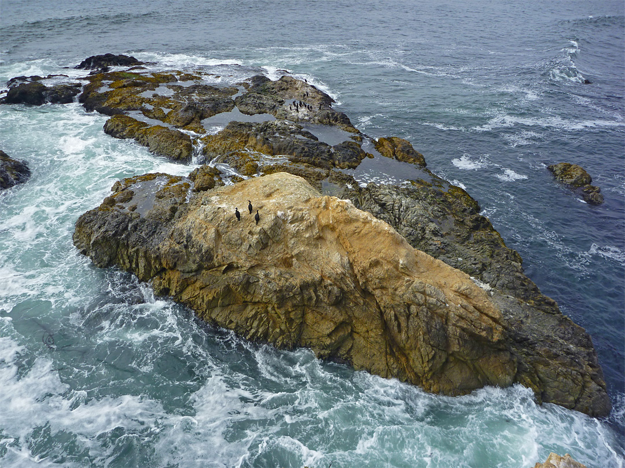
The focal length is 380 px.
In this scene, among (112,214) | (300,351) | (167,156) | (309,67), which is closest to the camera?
(300,351)

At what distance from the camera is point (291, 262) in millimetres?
23156

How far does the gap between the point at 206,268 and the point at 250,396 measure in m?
8.37

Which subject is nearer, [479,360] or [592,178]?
[479,360]

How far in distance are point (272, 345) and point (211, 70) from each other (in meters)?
54.2

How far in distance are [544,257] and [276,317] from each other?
22386mm

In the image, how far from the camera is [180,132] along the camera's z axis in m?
41.3

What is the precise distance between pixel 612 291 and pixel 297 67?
198 ft

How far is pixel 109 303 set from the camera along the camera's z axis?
25.1 m

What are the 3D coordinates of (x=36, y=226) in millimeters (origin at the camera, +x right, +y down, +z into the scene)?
(-22616, -641, 30906)

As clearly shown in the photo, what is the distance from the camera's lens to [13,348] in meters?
22.2

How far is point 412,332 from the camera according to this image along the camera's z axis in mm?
21312

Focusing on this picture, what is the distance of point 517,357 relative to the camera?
70.9 ft

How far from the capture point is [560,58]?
2918 inches

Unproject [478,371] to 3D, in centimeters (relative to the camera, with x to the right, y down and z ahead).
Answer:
(938, 777, 2131)

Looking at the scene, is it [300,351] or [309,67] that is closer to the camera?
[300,351]

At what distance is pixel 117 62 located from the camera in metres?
62.6

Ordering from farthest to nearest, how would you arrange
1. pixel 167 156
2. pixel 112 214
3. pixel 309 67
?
pixel 309 67, pixel 167 156, pixel 112 214

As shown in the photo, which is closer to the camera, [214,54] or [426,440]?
[426,440]

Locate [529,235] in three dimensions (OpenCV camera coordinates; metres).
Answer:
(18.76, 0.12, 32.53)

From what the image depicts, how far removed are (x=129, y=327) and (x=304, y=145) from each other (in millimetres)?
23246

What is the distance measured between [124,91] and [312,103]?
2541 cm

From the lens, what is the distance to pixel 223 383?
21.1m
